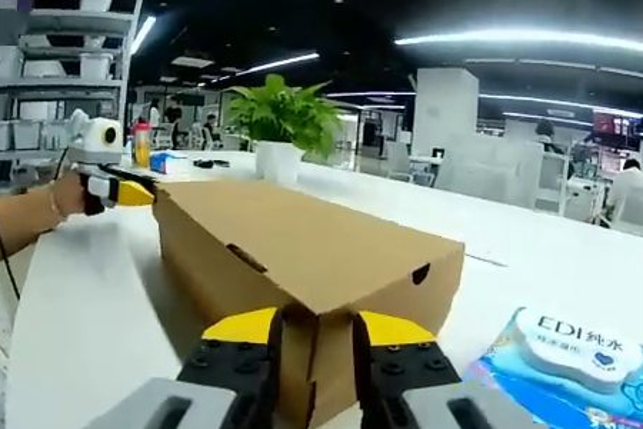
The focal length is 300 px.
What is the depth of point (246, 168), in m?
1.20
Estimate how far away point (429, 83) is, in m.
5.14
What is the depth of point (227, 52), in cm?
494.2
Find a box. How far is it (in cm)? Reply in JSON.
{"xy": [247, 246], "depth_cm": 15.9}
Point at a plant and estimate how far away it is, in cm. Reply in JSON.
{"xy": [279, 113], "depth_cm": 85.3}
